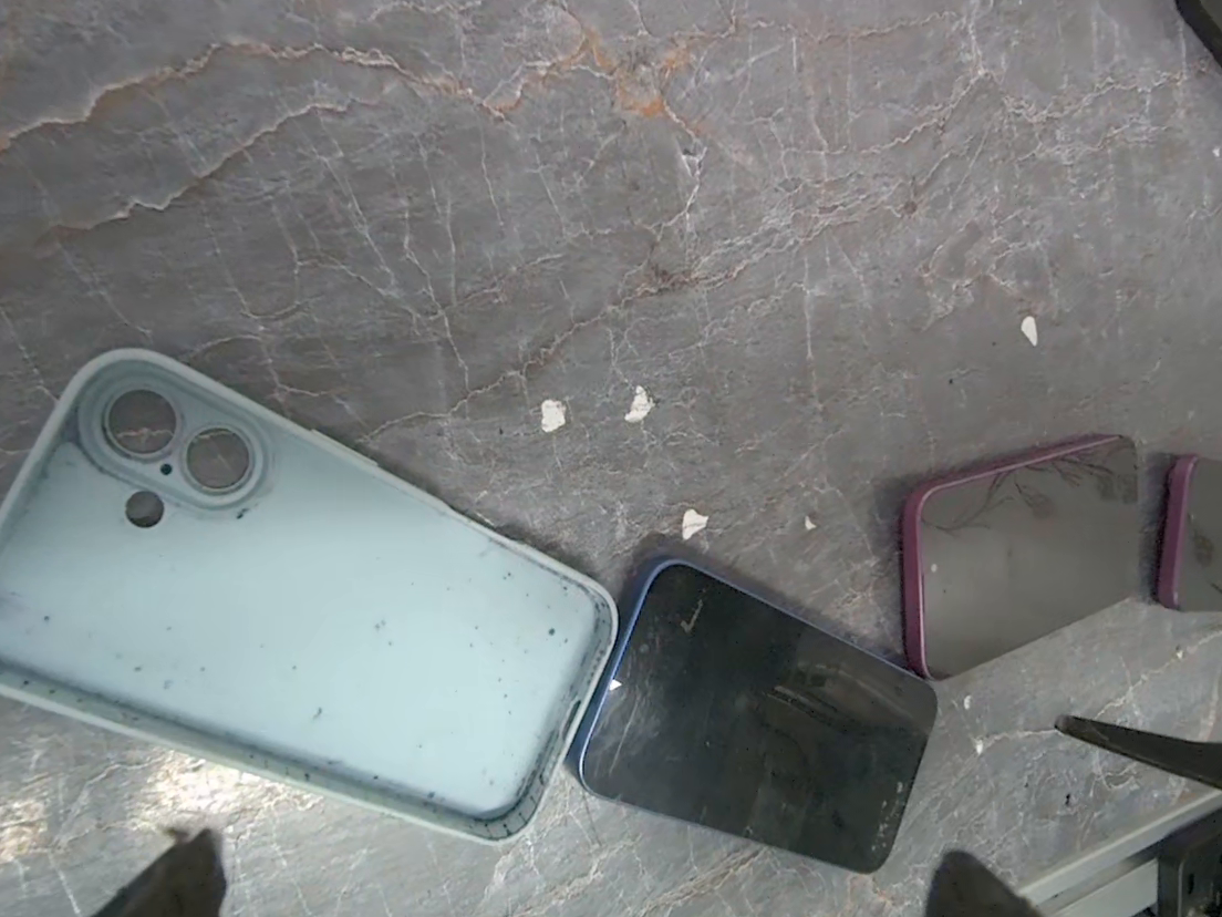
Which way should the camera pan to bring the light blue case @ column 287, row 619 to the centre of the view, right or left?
Left

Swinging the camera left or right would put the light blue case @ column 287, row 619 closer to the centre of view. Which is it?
Left

